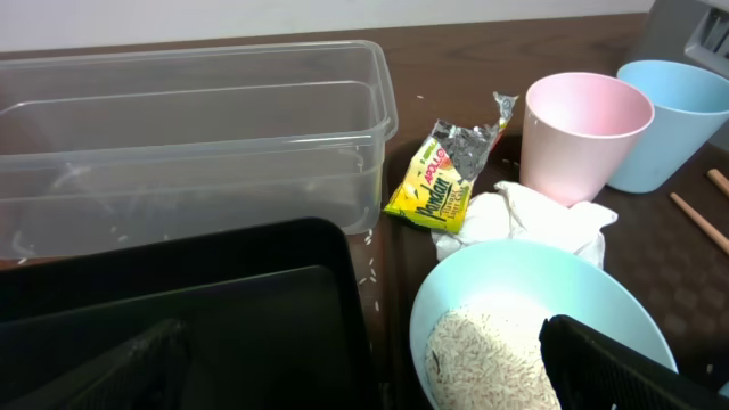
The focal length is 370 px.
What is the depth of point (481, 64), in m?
0.475
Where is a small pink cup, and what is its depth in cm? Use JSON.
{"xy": [588, 117], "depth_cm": 27.8}
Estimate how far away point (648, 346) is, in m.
0.176
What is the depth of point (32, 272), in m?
0.218
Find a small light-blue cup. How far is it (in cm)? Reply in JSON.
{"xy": [687, 91], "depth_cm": 28.1}
